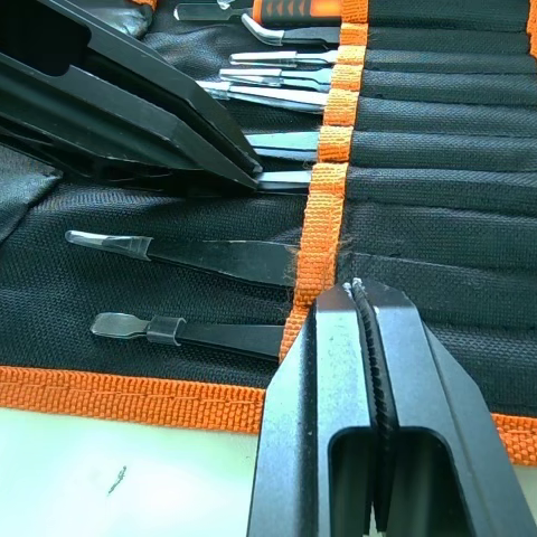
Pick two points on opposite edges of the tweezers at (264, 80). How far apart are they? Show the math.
True size ≈ 3.4 cm
Edges: (227, 80), (330, 80)
Size in pixels = 330 - 227 = 103 px
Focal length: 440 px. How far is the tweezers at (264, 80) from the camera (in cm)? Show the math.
Depth = focal length · true size / size in pixels = 440 · 3.4 / 103 = 14.5 cm
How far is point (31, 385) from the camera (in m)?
0.102
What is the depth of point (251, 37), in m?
0.160
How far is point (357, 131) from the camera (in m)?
0.140
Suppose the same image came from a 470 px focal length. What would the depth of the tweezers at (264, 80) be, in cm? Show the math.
Depth = focal length · true size / size in pixels = 470 · 3.4 / 103 = 15.5 cm
